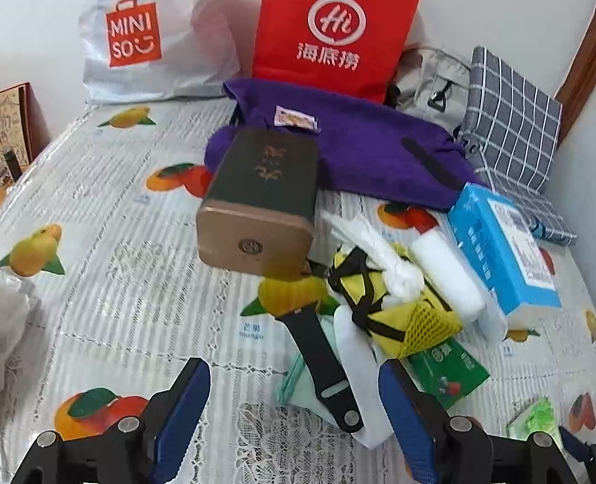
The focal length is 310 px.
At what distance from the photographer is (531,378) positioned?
0.730 ft

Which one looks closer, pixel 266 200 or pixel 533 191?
pixel 266 200

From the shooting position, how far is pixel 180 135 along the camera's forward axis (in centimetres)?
34.9

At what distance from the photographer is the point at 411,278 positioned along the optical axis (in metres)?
0.198

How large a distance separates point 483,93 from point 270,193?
0.417 meters

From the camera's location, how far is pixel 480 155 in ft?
1.327

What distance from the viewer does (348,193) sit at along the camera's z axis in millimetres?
331

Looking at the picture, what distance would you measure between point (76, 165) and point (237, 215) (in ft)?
0.842

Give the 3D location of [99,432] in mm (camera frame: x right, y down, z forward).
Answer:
(-128, 116, 135)

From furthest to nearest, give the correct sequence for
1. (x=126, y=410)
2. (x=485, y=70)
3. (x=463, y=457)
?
(x=485, y=70) > (x=126, y=410) > (x=463, y=457)

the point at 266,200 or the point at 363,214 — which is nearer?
the point at 266,200

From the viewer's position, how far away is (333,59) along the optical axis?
1.382 feet

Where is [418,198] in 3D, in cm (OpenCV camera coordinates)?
(13.8, -5.3, 33.1)

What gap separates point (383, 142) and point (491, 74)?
0.239 meters

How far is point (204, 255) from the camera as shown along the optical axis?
22.6 cm

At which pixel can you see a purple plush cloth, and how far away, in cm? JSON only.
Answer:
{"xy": [374, 149], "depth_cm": 41.1}

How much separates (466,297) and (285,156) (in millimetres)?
179

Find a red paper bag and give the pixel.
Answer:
[334, 20]

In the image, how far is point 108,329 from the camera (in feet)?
0.598
